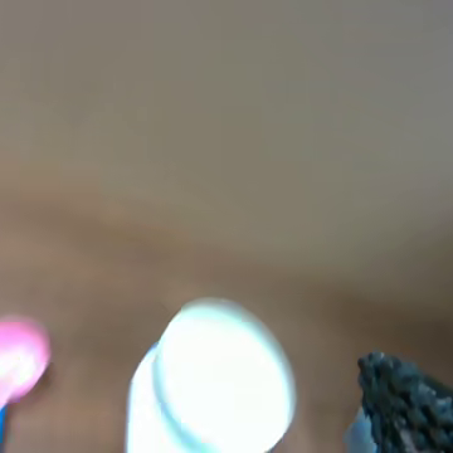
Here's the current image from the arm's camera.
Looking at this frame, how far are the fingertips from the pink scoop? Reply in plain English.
41 cm from the fingertips.

